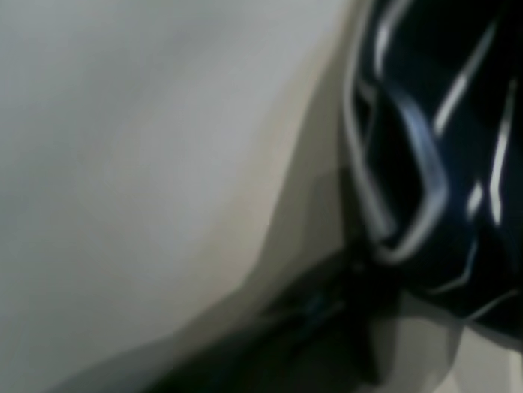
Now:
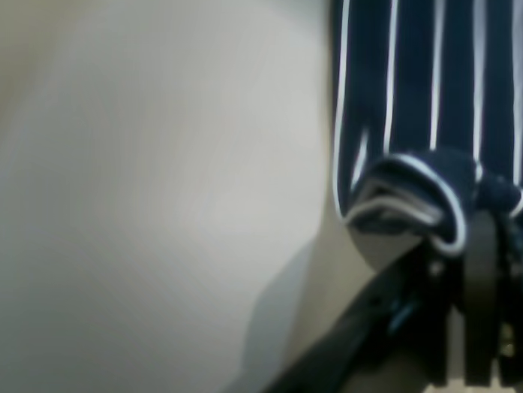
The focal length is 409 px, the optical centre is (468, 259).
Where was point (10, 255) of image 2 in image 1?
out of view
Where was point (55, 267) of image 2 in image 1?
out of view
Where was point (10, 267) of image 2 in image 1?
out of view
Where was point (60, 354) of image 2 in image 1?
out of view
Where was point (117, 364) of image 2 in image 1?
out of view
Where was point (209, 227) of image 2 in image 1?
out of view
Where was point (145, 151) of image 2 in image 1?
out of view
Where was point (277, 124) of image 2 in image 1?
out of view
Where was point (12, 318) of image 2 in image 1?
out of view
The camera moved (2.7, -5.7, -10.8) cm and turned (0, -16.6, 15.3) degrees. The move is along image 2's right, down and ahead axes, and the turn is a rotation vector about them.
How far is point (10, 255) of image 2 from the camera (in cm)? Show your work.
Same point in image 1: out of view, so can't triangulate
Depth: about 16.6 cm
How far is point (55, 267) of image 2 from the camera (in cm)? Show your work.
Same point in image 1: out of view, so can't triangulate
Depth: about 17.0 cm
